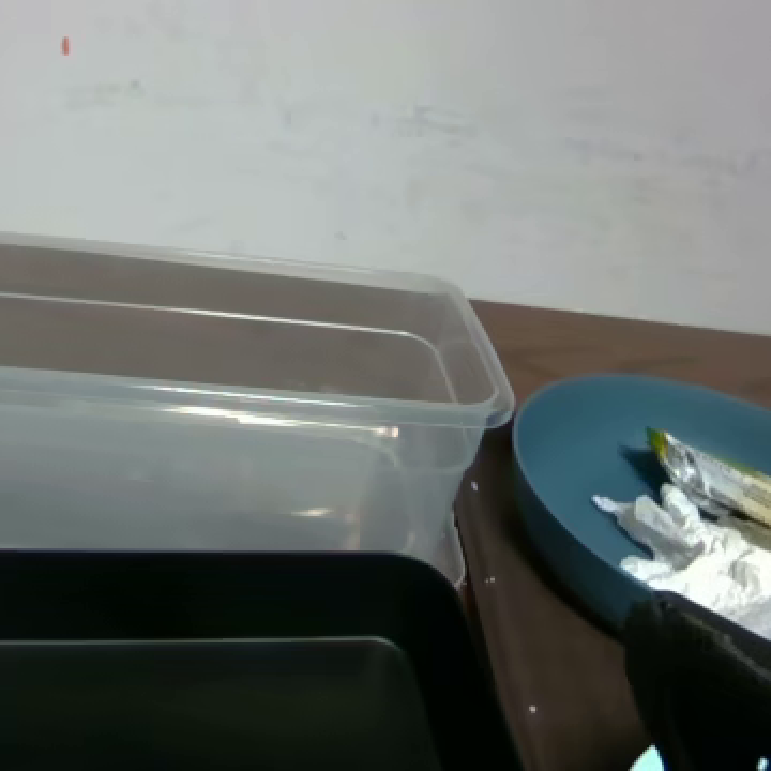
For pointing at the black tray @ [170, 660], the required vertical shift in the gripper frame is down.
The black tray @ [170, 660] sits 197 mm from the gripper's fingertips.
